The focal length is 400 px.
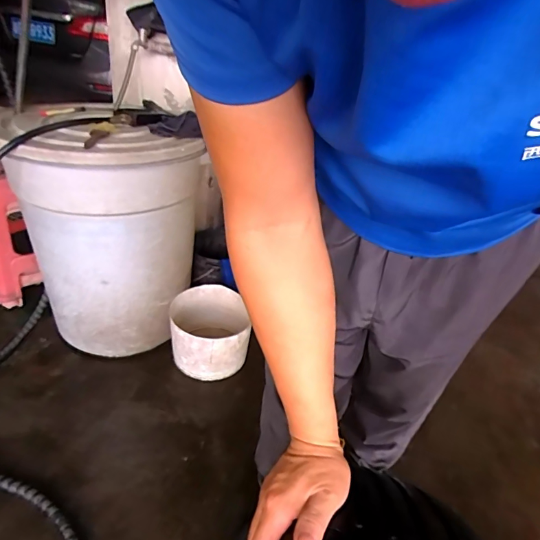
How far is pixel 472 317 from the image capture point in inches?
21.54

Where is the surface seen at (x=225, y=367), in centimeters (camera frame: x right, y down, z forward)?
(-14.7, 32.5, 132.6)

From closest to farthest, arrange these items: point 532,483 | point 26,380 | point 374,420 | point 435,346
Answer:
point 435,346 < point 374,420 < point 532,483 < point 26,380

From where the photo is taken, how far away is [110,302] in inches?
48.99

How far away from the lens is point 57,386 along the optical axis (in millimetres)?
1272

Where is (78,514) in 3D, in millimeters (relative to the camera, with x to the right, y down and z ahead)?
(-441, 563, 920)

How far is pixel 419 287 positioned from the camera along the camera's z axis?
20.24 inches

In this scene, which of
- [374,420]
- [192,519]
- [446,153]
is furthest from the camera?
[192,519]

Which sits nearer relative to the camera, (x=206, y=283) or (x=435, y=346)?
(x=435, y=346)

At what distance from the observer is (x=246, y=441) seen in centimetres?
116.2

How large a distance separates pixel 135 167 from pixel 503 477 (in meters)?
1.327

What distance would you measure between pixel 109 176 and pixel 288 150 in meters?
0.850

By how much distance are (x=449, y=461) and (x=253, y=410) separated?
0.595m

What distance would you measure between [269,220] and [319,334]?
126 millimetres

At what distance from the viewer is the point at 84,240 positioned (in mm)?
1138

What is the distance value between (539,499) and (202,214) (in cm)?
151.5

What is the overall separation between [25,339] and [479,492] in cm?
149.8

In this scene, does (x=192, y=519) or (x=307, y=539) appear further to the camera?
(x=192, y=519)

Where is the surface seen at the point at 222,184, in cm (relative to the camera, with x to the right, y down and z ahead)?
(-4.0, -7.2, 33.8)

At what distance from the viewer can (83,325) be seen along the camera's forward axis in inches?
50.69

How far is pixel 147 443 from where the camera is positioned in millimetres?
1126

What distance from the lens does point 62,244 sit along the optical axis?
1145mm
